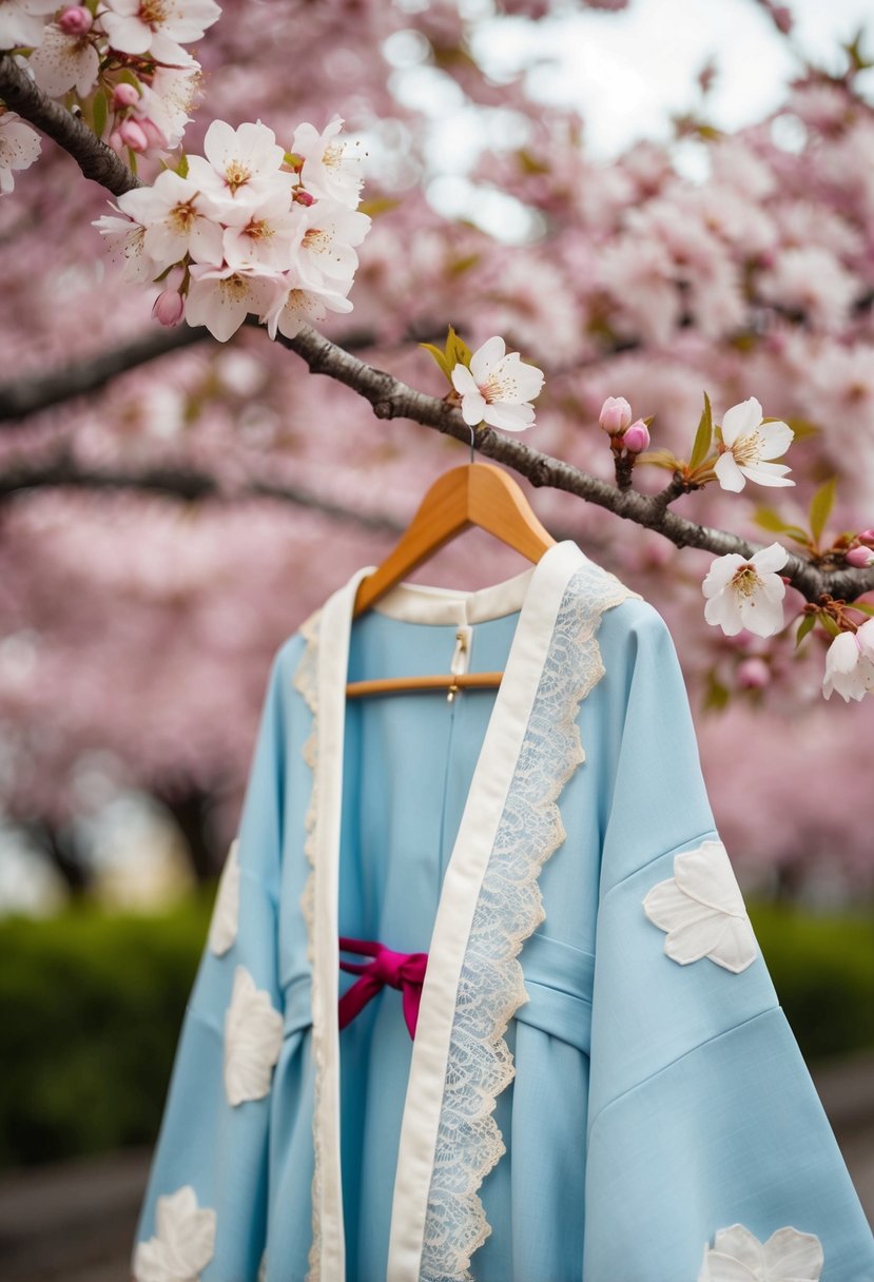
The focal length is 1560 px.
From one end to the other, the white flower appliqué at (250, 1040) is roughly 0.3 ft.
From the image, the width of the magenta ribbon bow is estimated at 0.2 ft.
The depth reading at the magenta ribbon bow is 3.9 ft.
